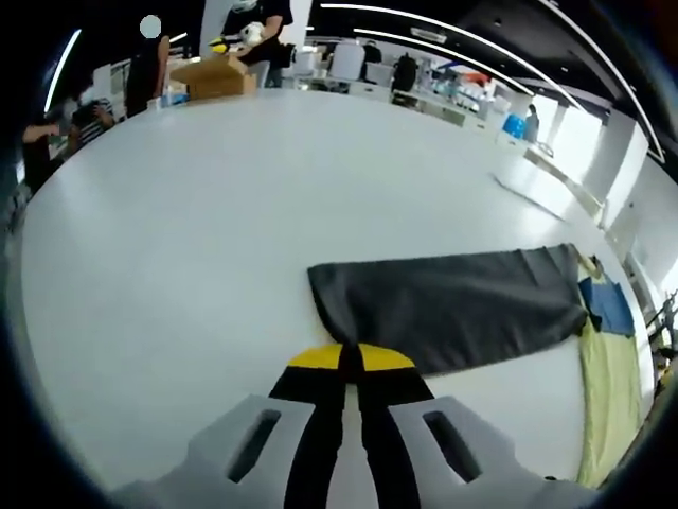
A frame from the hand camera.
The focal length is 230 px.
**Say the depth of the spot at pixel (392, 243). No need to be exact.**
About 19 centimetres.

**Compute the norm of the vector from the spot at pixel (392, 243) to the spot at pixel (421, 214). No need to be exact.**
Roughly 7 centimetres.

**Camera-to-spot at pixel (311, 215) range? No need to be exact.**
It's about 20 centimetres away.

